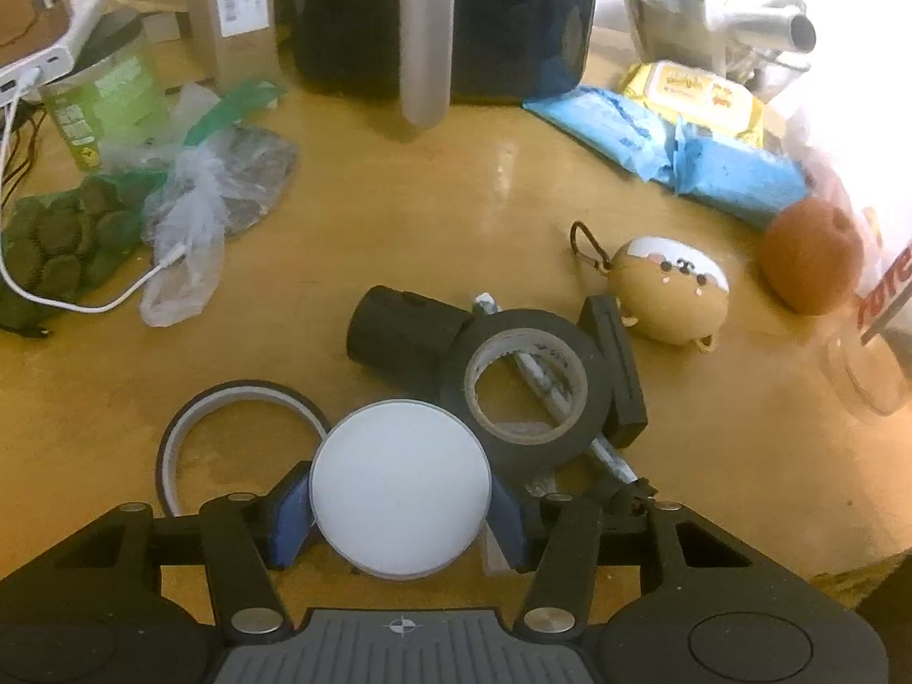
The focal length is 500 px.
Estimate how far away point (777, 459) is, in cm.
20.8
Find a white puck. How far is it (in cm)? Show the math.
Pixel: (400, 488)
Edge pixels: (336, 552), (464, 423)
Size in pixels = √((464 − 336)² + (552 − 423)²) = 182 px
Actual size ≈ 5.1 cm
Depth = focal length × actual size / size in pixels = 500 × 5.1 / 182 = 14.0 cm
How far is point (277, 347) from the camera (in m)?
0.247
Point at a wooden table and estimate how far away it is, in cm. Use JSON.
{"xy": [74, 396], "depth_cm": 23.3}
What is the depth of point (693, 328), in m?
0.219
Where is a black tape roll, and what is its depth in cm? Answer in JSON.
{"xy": [529, 376], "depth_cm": 22.5}
